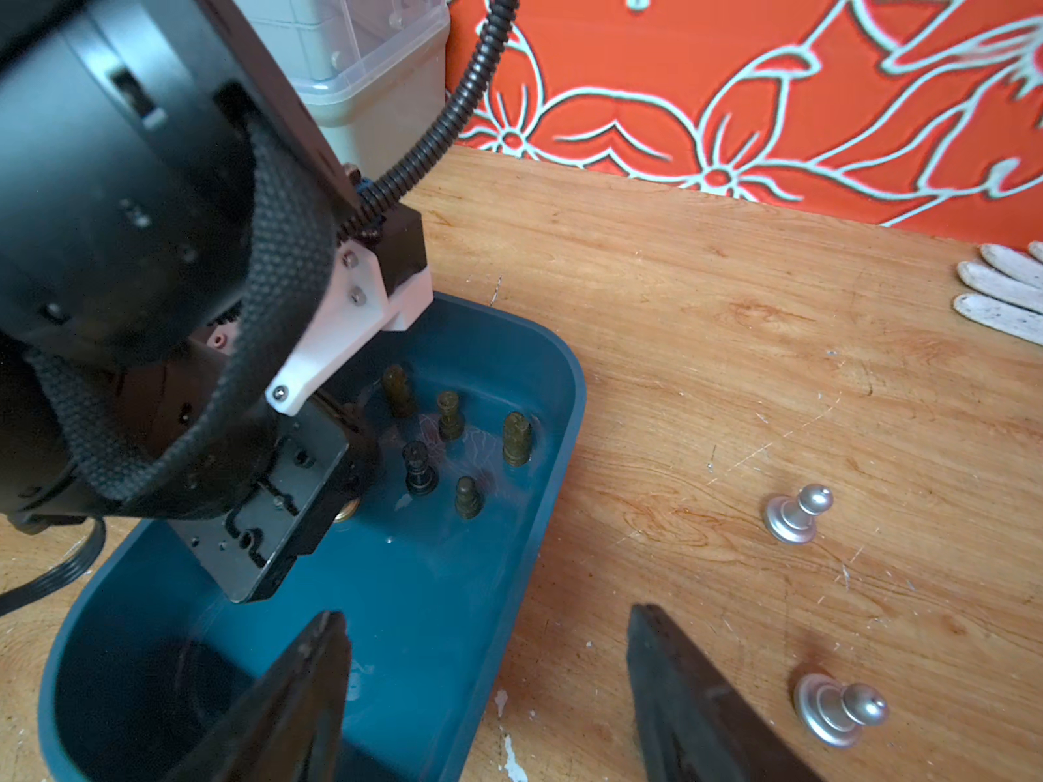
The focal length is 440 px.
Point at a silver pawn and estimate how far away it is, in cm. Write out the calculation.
Location: (789, 514)
Endpoints: (769, 527), (832, 504)
Size in the image = √((832 - 769)² + (527 - 504)²) = 67 px
Real size ≈ 3.4 cm
Depth = focal length · real size / size in the image = 440 · 3.4 / 67 = 22.3 cm
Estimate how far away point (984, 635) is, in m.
0.22
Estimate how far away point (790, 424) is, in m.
0.29
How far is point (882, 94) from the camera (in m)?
0.37
